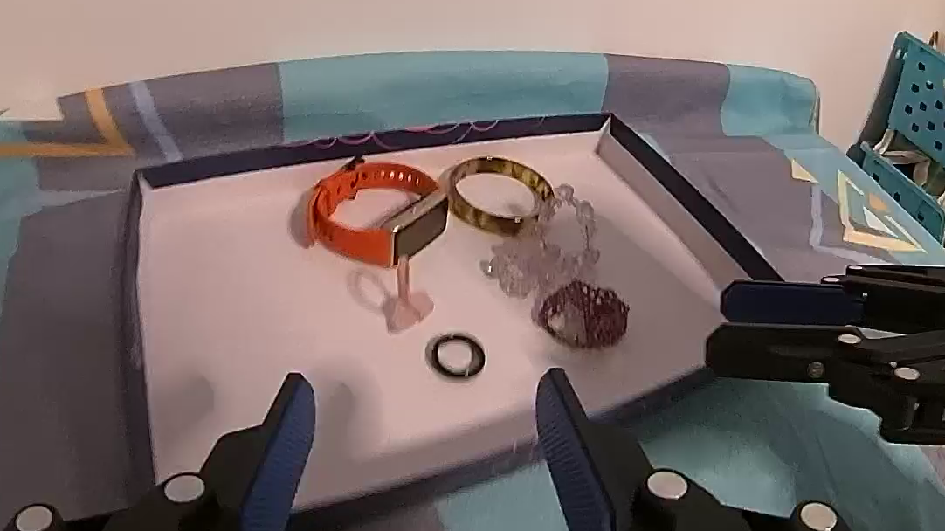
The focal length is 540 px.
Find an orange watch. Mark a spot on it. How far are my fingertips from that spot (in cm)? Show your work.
Where the fingertips would meet: at (422, 387), depth ≈ 13.1 cm
Orange watch: at (407, 232), depth ≈ 24.5 cm
Ahead = object depth − fingertip depth = 24.5 − 13.1 = 11.4 cm
Right of the fingertips ≈ -0.7 cm
Down from the fingertips ≈ -4.1 cm
Straight-line distance = √(ahead² + right² + down²) = √(11.4² + (-0.7)² + (-4.1)²) = 12.1 cm
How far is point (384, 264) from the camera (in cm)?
24.9
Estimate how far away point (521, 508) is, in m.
0.174
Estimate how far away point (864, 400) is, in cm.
11.0
